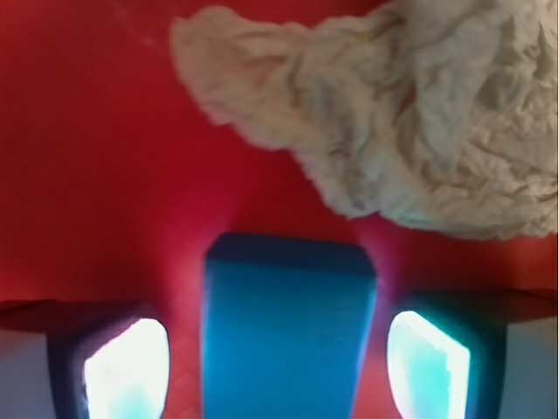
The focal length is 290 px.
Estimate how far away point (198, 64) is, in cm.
6.0
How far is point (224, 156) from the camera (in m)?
0.065
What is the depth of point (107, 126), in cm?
6.6
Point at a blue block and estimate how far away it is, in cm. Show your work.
Location: (290, 301)
Opposite edges: (202, 325), (368, 330)
Size in the image = sqrt((368 - 202)^2 + (330 - 325)^2) = 166 px
Real size ≈ 3.4 cm
Depth = focal length * real size / size in the image = 290 * 3.4 / 166 = 5.9 cm
